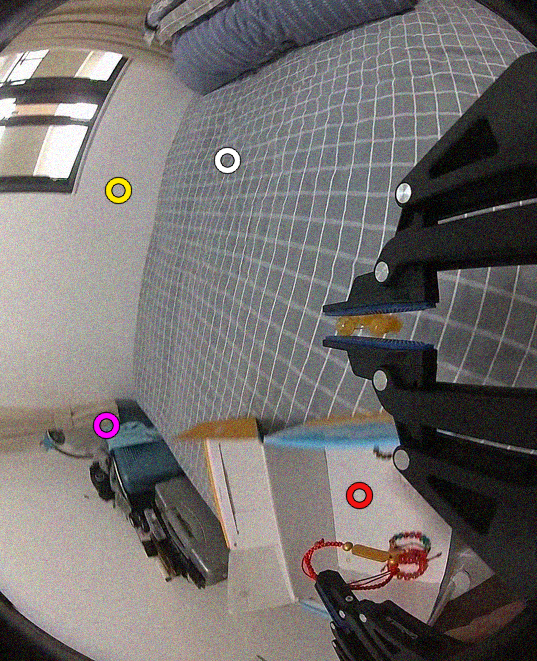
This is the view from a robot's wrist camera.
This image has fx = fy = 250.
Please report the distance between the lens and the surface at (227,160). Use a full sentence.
The depth of the surface at (227,160) is 63.2 centimetres.
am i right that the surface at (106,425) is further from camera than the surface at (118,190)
yep
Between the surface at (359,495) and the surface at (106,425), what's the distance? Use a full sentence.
The distance from the surface at (359,495) to the surface at (106,425) is 114.2 centimetres.
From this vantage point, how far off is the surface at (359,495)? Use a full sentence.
The distance from the camera to the surface at (359,495) is 30.6 centimetres.
